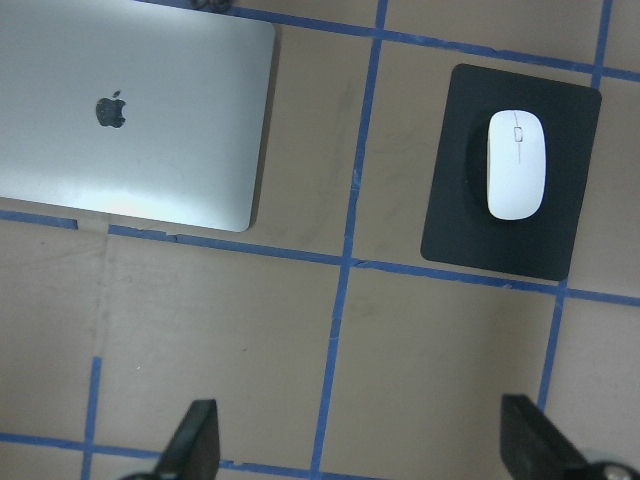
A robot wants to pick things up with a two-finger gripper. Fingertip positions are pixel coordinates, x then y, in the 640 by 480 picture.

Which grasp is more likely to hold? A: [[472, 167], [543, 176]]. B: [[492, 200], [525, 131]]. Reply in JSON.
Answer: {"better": "A", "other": "too_narrow"}

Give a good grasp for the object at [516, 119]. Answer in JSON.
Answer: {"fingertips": [[468, 154], [548, 161]]}

